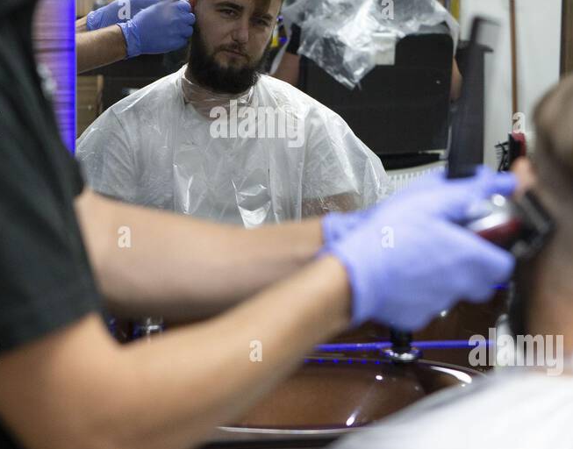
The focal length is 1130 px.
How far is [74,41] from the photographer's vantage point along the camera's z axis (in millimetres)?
2127

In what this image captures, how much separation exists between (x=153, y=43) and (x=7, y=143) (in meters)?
1.19

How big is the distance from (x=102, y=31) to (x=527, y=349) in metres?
1.05

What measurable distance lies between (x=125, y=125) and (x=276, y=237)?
34.7 inches

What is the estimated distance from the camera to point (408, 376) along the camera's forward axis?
2.18m

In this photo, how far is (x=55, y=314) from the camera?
3.12 feet

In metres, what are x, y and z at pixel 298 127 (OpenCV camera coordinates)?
(0.02, -0.20, 2.26)

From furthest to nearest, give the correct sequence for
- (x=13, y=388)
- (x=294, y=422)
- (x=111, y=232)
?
1. (x=294, y=422)
2. (x=111, y=232)
3. (x=13, y=388)

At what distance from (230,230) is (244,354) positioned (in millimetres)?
452

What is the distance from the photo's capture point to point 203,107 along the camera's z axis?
229 centimetres

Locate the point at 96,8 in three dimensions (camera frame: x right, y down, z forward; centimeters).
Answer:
(-35, -40, 205)

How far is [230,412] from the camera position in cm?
105

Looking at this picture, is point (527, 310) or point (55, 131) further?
point (527, 310)

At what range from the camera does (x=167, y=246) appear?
143 cm

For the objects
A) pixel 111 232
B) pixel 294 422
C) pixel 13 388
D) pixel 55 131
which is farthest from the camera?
pixel 294 422

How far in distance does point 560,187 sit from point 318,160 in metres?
0.99

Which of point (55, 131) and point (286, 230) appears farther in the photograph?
point (286, 230)

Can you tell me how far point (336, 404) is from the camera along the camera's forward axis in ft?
6.98

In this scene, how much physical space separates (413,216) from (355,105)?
1031 millimetres

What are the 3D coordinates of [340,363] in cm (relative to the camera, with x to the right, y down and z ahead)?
(11, 27, 221)

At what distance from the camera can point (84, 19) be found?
209 centimetres

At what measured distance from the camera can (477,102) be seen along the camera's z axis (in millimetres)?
2112

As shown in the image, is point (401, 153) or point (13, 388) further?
point (401, 153)
